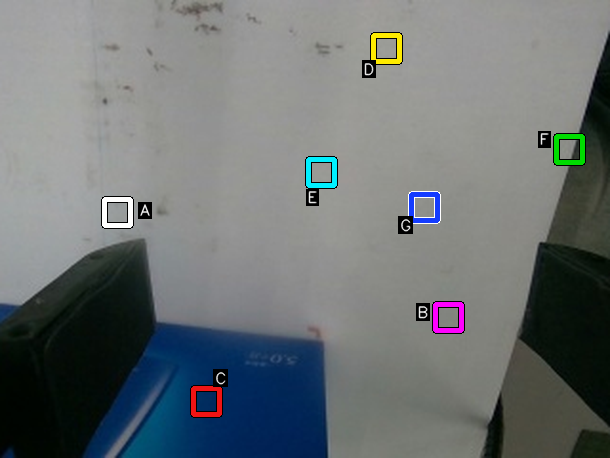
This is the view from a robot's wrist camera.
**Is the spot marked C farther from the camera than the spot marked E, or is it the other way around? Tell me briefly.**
The spot marked E is the farther one.

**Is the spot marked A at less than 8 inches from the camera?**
nope

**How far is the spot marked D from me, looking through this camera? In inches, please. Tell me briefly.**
Depth: 9.6 inches.

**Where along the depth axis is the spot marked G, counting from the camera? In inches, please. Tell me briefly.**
About 10.7 inches.

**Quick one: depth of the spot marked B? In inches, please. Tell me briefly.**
I'd say 11.6 inches.

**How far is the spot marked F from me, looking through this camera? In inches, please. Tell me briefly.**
That's 10.2 inches.

